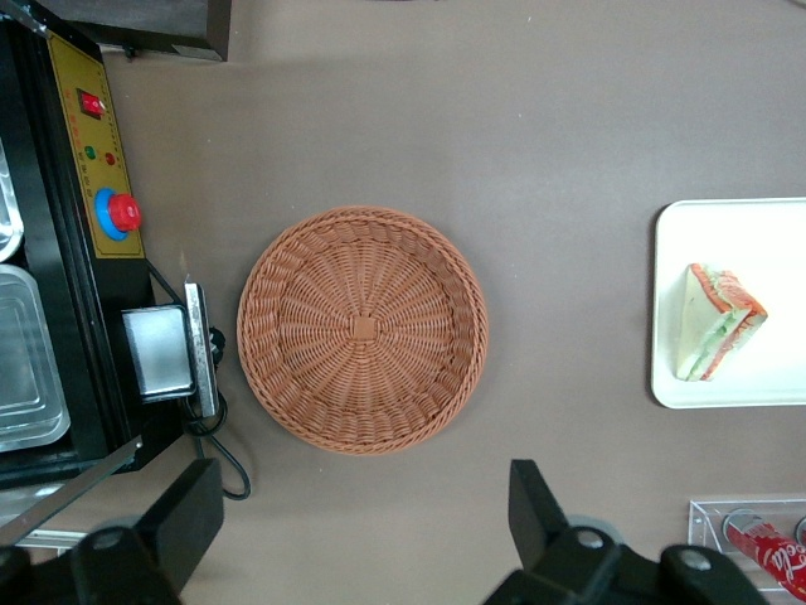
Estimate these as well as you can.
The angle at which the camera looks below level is 84 degrees.
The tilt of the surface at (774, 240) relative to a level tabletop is 0 degrees.
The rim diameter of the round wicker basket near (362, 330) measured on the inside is 10.7 in.
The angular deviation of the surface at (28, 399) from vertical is 85 degrees.
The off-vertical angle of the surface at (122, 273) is 2 degrees.
